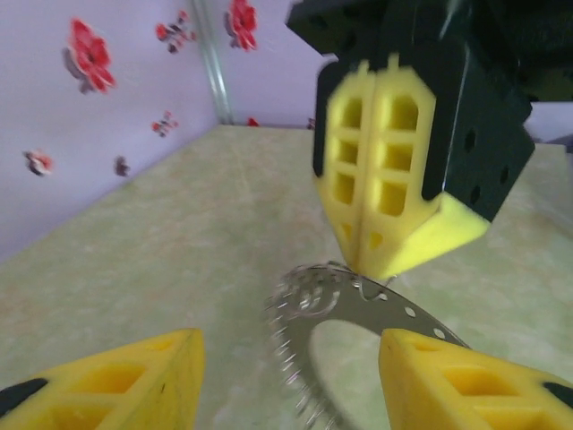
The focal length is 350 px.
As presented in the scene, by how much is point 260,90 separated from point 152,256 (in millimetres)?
520

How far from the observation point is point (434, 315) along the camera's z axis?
32.8 cm

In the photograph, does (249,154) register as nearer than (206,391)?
No

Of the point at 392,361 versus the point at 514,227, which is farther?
the point at 514,227

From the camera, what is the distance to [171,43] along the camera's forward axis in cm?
74.5

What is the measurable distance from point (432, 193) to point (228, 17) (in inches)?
32.22

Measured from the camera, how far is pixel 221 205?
552 millimetres

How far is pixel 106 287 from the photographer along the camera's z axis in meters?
0.432

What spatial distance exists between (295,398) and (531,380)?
252 mm

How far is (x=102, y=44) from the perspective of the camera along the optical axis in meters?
0.619

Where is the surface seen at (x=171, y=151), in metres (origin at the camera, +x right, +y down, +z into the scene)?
(-0.260, -0.142, 0.791)

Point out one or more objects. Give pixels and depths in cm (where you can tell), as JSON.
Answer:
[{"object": "walls", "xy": [107, 107], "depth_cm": 64.7}, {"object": "keyring", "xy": [358, 309]}, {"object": "tabletop", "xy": [179, 252], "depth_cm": 46.8}]

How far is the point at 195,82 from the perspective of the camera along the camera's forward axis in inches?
32.29

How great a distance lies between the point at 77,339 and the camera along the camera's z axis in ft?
1.208

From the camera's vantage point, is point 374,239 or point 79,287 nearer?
point 374,239

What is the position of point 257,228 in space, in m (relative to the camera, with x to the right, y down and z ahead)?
(-0.040, 0.020, 0.487)

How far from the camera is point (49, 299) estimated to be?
427 millimetres

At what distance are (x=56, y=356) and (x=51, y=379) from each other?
1.189 ft
